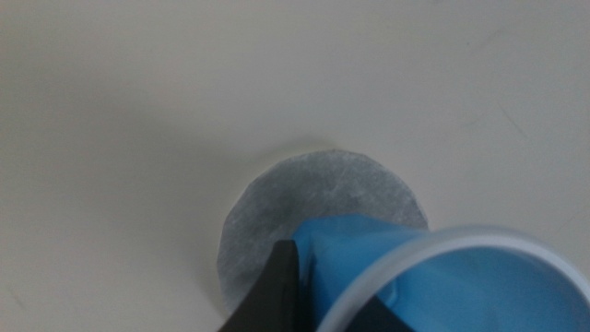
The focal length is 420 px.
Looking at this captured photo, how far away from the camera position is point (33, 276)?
164mm

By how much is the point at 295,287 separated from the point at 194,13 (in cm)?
13.5

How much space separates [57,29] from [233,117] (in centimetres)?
8.2

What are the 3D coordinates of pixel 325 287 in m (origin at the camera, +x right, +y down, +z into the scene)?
(0.008, 0.033, 0.112)

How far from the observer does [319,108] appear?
7.62 inches

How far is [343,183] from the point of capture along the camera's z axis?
0.19 metres

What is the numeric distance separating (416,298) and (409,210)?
40 millimetres

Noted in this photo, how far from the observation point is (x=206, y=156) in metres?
0.18

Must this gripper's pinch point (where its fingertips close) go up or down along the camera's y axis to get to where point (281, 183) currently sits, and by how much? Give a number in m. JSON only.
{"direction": "up", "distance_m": 0.024}

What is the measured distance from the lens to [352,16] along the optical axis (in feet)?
0.65

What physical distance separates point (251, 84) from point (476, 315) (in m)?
0.15

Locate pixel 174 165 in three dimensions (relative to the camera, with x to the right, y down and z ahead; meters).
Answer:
(-0.052, 0.000, 0.181)

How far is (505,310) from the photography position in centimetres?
19.7

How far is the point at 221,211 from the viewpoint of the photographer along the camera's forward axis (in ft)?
0.60

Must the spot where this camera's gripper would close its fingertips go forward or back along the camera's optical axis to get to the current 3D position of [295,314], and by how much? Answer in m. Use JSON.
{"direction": "back", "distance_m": 0.019}

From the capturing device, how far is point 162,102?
18.2cm

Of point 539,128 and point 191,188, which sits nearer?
point 191,188

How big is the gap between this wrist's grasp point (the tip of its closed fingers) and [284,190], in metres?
0.07

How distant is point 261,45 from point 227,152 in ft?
0.17

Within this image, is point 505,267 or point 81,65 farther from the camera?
point 505,267

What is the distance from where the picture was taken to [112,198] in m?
0.17

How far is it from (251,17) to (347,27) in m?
0.04

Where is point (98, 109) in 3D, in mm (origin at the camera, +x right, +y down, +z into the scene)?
(-83, -24, 177)

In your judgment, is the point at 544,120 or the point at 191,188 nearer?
the point at 191,188

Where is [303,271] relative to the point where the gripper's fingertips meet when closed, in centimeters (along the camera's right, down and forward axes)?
(-0.1, 0.3, 1.6)
